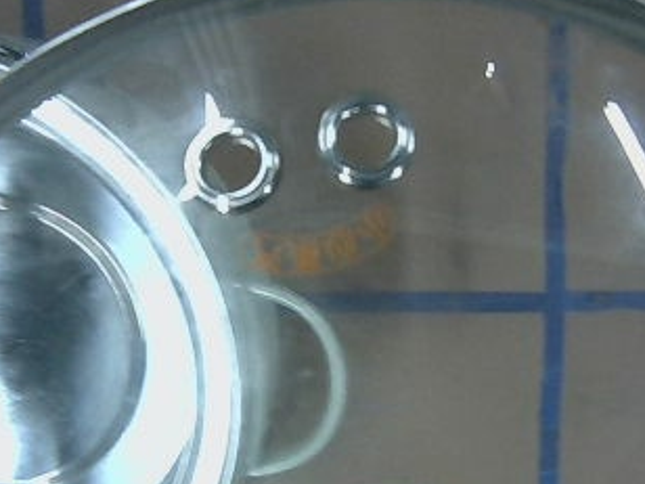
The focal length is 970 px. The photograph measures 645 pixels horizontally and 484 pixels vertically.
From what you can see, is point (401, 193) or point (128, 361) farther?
point (401, 193)

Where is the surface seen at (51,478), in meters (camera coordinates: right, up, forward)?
(-0.115, -0.100, 0.403)

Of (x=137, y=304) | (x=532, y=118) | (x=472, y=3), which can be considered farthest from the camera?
(x=532, y=118)

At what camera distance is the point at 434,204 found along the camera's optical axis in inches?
17.99

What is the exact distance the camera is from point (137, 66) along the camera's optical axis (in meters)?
0.194

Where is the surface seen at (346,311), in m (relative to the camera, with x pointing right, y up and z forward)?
(0.011, -0.033, 0.460)

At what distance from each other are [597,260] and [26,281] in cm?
25.8

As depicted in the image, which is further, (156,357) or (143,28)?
(156,357)

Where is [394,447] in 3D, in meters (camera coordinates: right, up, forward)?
(0.035, -0.100, 0.464)

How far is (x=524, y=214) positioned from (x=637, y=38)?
27.6 cm

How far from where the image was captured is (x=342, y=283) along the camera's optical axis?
0.456 metres

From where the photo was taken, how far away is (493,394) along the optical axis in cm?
46.2

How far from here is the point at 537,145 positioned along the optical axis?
456mm

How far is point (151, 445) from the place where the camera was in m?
0.399

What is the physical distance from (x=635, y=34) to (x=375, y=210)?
0.902 ft

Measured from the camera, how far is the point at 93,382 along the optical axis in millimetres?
401

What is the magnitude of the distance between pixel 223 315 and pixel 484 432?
17.4cm

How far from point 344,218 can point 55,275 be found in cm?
14.8

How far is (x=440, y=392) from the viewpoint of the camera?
46.3 cm

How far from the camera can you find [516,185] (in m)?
0.455

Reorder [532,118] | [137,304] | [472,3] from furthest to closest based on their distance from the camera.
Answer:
[532,118] → [137,304] → [472,3]

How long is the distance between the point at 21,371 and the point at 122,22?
0.768ft

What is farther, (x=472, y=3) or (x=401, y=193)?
(x=401, y=193)
